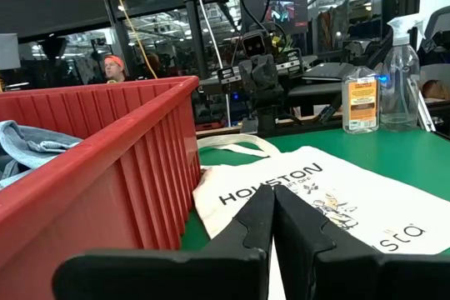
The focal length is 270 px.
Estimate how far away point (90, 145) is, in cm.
15.5
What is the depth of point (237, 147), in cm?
70.9
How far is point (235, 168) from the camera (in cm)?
56.6
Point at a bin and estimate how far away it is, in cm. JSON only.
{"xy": [106, 198], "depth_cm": 18.6}
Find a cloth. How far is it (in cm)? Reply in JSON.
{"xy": [13, 148], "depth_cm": 34.3}
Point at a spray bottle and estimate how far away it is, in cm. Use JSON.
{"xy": [398, 117], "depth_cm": 65.3}
